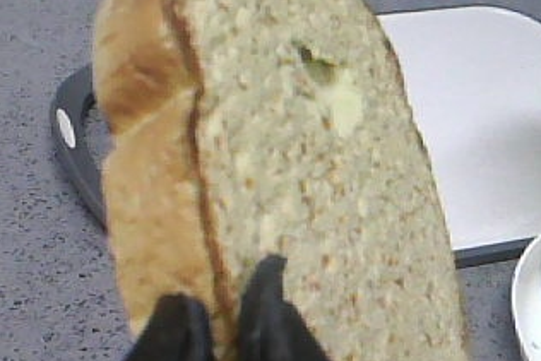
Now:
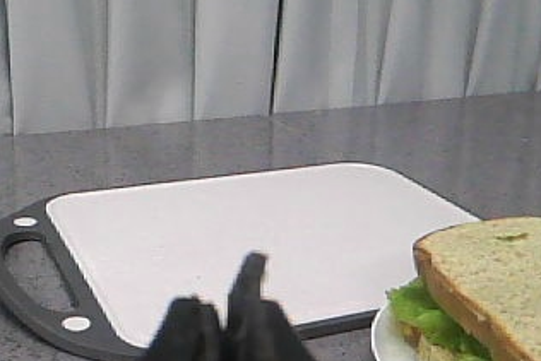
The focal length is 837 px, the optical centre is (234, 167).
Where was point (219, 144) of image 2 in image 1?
out of view
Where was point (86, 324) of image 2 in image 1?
hidden
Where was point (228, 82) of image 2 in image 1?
out of view
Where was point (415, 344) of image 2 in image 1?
out of view
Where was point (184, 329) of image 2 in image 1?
on the gripper
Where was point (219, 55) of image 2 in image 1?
out of view
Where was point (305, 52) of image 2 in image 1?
out of view
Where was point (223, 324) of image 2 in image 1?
on the gripper
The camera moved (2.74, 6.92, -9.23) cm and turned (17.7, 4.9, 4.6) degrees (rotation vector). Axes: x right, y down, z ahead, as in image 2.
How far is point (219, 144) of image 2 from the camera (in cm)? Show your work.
In image 1: out of view, so can't triangulate
Depth by eye ≈ 80.1 cm
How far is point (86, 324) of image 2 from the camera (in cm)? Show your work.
In image 1: hidden, so can't triangulate
Depth by eye ≈ 46.1 cm
